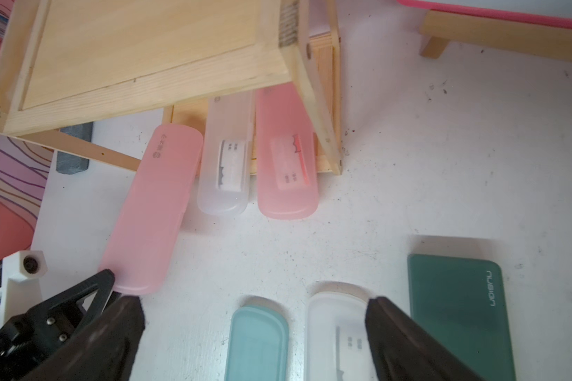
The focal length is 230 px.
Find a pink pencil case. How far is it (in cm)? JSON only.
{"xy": [140, 248], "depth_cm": 27.2}
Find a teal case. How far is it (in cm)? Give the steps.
Position in the image: (258, 332)
Endpoints: (228, 345), (287, 349)
Size in the image = sqrt((287 - 228)**2 + (349 - 345)**2) = 59 px
Actual size ~ 7.7 cm
Depth = focal length * actual size / size in the image = 230 * 7.7 / 59 = 30.0 cm
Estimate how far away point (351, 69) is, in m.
0.325
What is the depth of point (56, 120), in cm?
19.3
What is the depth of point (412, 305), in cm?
22.7
